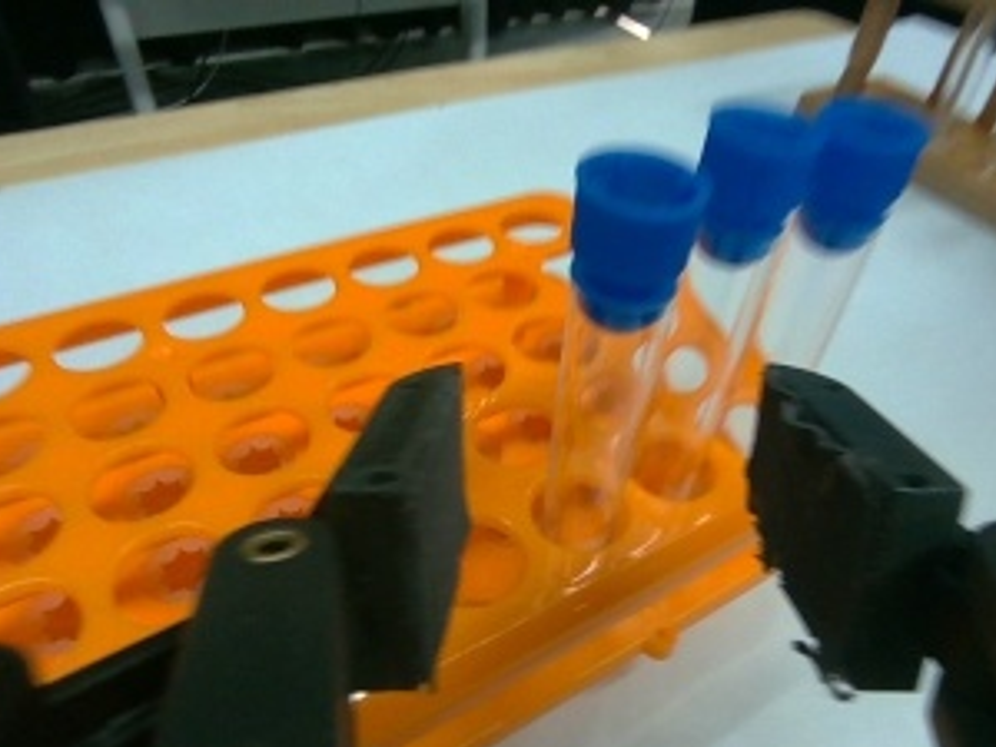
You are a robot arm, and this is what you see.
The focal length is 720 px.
Q1. If the photo were flipped vertically, which side would the orange rack @ (71, 439) be on, right or left?
A1. left

Q2. To push the orange rack @ (71, 439) off the farther of the photo's left and right edges, which side of it do I poke, left or right?
A2. left

